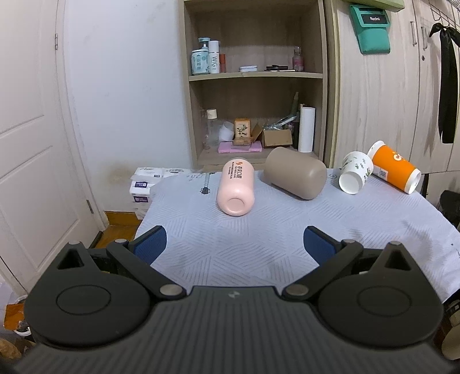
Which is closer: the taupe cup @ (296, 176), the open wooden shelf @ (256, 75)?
The taupe cup, I think.

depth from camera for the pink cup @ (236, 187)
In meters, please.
Roughly 0.32 meters from the viewpoint.

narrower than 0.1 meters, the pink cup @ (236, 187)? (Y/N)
Y

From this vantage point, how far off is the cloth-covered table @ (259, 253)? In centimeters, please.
27 centimeters from the camera.

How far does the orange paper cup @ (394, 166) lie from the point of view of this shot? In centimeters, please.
Approximately 38 centimeters.

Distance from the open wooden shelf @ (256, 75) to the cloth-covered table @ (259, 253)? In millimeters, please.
My estimate is 578 millimeters.

